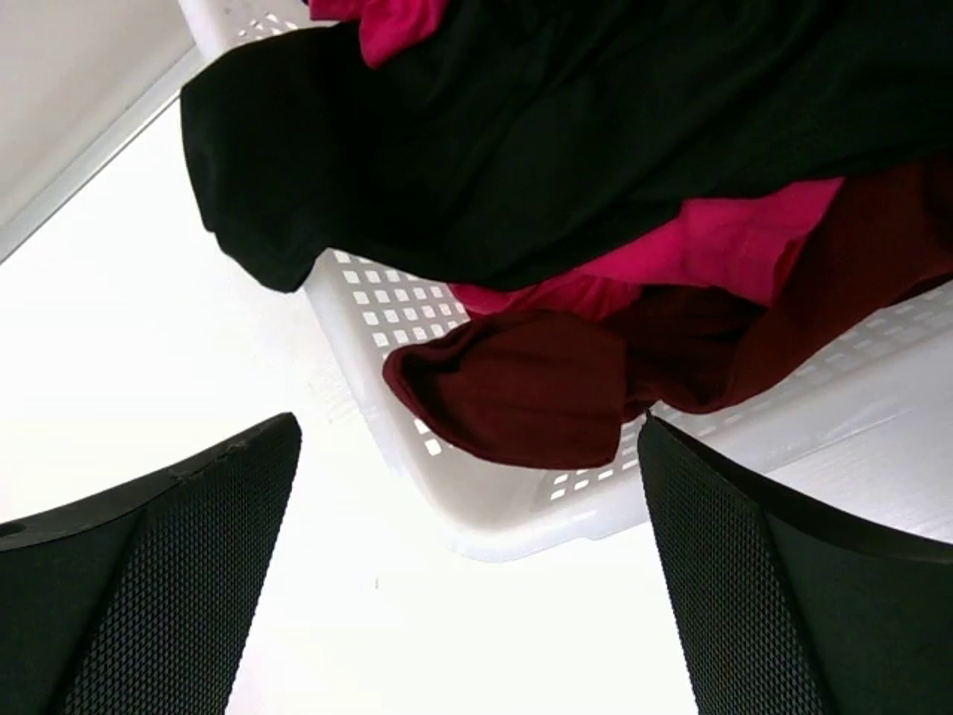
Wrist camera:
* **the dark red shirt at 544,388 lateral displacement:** right by 2.6 cm
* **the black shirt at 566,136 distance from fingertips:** 16.2 cm
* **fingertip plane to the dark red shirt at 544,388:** 5.5 cm
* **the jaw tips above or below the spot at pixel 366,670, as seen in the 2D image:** above
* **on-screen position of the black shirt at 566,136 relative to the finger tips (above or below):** above
